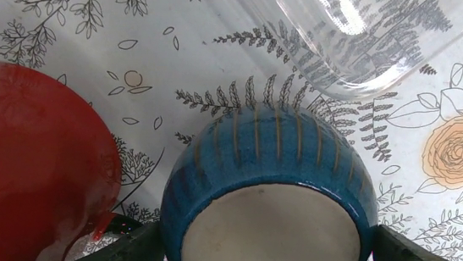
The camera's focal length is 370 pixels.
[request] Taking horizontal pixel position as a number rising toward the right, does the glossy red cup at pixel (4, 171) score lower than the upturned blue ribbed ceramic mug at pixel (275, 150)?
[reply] Yes
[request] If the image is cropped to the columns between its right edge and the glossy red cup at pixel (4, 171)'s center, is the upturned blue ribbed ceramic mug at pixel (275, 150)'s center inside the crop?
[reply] Yes
